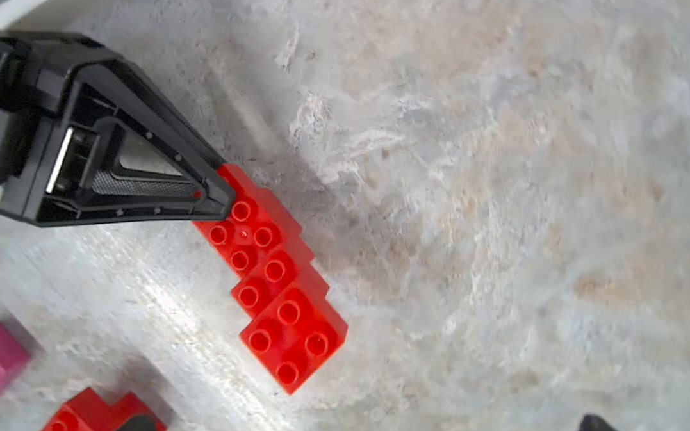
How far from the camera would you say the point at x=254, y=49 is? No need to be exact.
I'd say 25 centimeters.
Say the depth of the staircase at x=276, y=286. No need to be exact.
I'd estimate 21 centimeters.
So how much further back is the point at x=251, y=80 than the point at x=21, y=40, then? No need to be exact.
Something like 9 centimeters.
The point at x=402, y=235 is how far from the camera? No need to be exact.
Its depth is about 25 centimeters.
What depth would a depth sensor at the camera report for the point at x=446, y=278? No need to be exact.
I'd estimate 25 centimeters.
